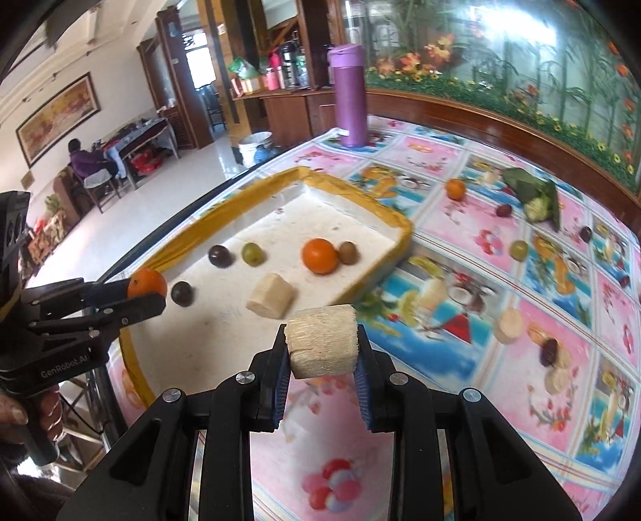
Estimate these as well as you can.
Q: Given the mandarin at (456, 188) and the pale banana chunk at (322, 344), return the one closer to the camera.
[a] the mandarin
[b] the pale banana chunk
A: [b] the pale banana chunk
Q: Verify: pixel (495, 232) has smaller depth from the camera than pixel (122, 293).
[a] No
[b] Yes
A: [a] No
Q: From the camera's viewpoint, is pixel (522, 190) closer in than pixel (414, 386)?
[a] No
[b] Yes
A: [a] No
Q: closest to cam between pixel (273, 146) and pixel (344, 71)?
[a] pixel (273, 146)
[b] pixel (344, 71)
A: [b] pixel (344, 71)
